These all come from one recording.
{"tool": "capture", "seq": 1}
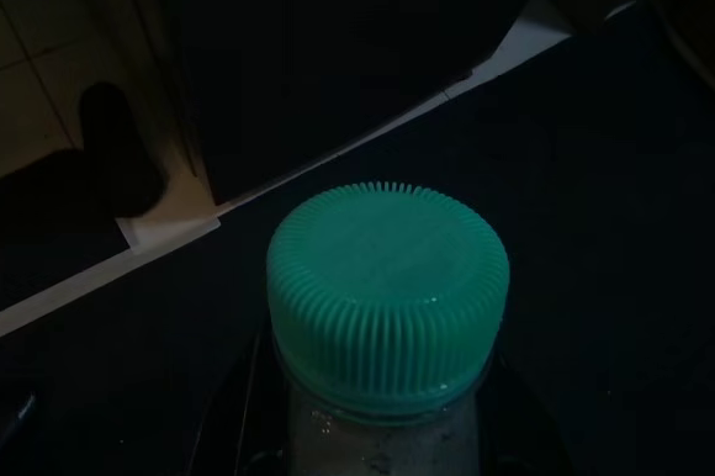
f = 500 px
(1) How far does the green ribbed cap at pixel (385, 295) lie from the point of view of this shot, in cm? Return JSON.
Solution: {"value_cm": 6.2}
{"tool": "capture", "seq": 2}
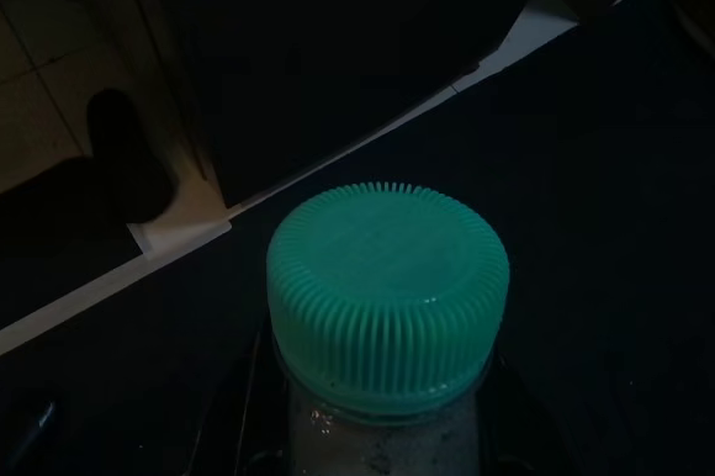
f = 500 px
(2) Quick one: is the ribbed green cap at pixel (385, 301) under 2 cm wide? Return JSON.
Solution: {"value": false}
